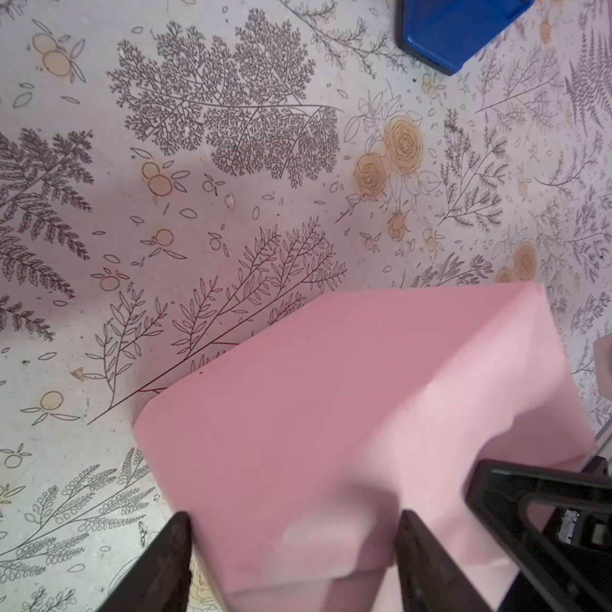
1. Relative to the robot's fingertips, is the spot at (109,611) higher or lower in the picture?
lower
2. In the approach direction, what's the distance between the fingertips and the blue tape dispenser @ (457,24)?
approximately 23.0 centimeters
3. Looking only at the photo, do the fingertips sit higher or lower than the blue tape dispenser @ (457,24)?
lower
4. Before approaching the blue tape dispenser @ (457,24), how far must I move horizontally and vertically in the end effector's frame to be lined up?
right by 11.0 centimeters, up by 14.8 centimeters
